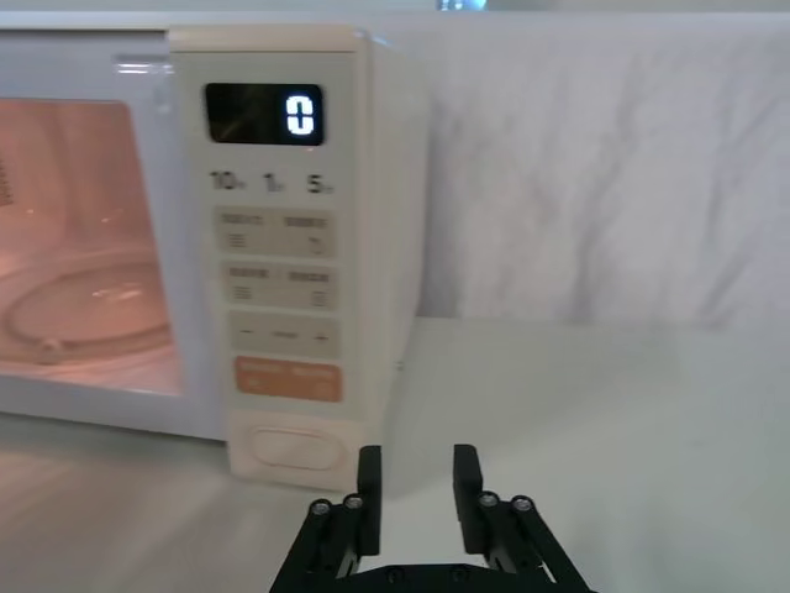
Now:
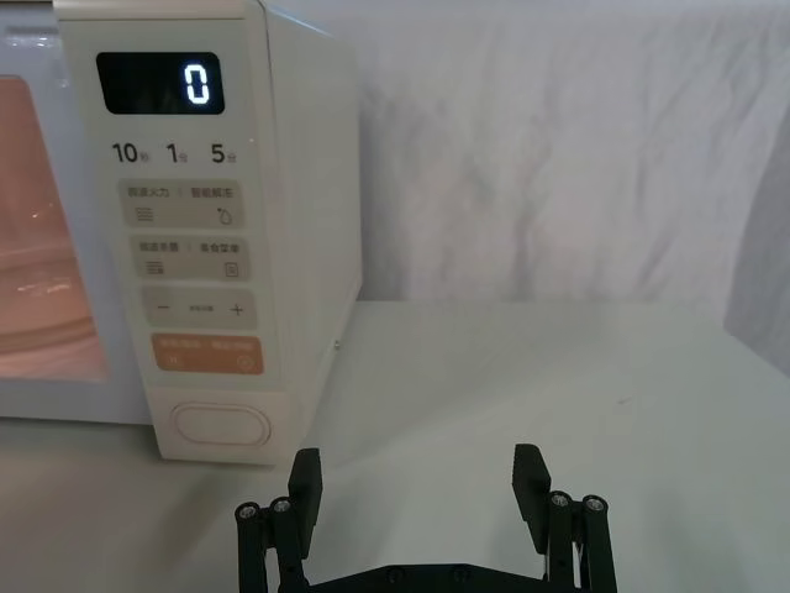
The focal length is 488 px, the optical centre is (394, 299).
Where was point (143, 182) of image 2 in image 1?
[238, 209]
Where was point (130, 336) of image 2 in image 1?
[212, 357]
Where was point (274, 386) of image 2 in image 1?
[351, 414]
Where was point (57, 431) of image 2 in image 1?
[130, 440]
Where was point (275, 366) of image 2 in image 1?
[354, 395]
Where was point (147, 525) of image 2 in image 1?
[220, 545]
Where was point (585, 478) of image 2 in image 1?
[666, 527]
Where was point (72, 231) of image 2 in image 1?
[165, 254]
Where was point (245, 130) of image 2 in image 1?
[344, 162]
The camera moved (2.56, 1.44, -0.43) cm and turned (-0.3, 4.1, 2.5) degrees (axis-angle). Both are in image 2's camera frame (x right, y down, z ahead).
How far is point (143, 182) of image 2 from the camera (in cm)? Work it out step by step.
Same point in image 1: (238, 209)
Lens distortion: small
With the camera's turn undone = (238, 209) rotated by (0.3, -4.1, -2.5) degrees = (194, 212)
Disparity in x = 194 - 143 = 51 px
Pixels from centre = 194 - 394 = -200 px
Depth = (focal length · move right - pixels from centre · move ahead) / disparity = (488 · 2.56 - (-200) · (-0.43)) / 51 = (1249.28 - 86) / 51 = 1163.28 / 51 = 22.8 cm
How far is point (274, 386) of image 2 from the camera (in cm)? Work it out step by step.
Same point in image 1: (351, 414)
Lens distortion: small
With the camera's turn undone = (351, 414) rotated by (0.3, -4.1, -2.5) degrees = (321, 415)
Disparity in x = 321 - 274 = 47 px
Pixels from centre = 321 - 394 = -73 px
Depth = (focal length · move right - pixels from centre · move ahead) / disparity = (488 · 2.56 - (-73) · (-0.43)) / 47 = (1249.28 - 31.39) / 47 = 1217.89 / 47 = 25.9 cm
